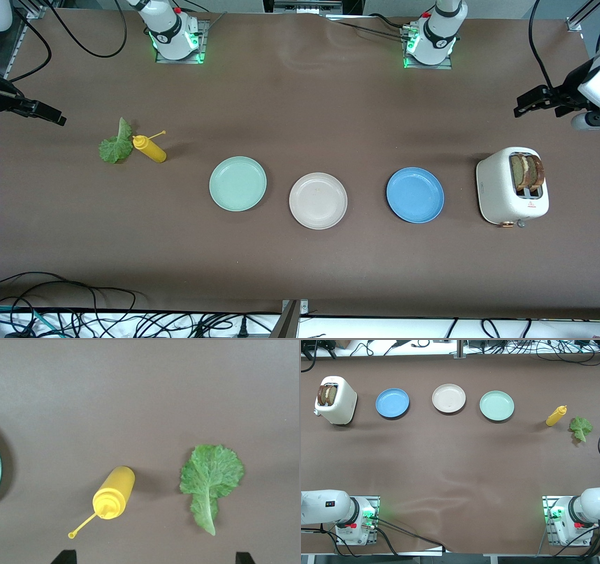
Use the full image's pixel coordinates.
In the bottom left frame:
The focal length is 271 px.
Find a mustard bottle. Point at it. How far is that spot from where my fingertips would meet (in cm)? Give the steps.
Where the fingertips would meet: at (158, 558), depth ~ 16.4 cm
Mustard bottle: at (114, 492), depth ~ 38.3 cm
Forward = object depth - fingertip depth = 38.3 - 16.4 = 21.9 cm
Right of the fingertips ~ -7.7 cm
Down from the fingertips ~ -1.3 cm
Straight-line distance = sqrt(forward**2 + right**2 + down**2) = sqrt(21.9**2 + (-7.7)**2 + (-1.3)**2) = 23.3 cm
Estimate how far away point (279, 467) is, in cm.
53.0
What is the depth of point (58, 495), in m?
0.534
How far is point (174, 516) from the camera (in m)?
0.550
